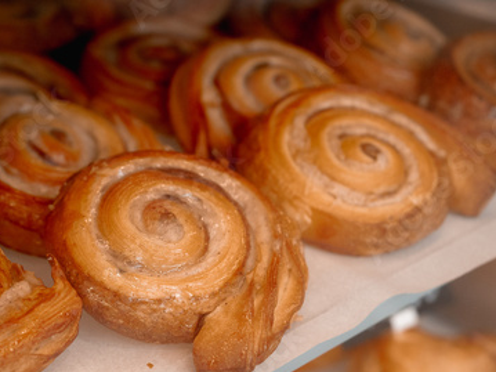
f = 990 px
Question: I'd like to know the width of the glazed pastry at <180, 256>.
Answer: 0.105 meters

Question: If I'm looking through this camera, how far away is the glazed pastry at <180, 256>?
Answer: 0.393 meters

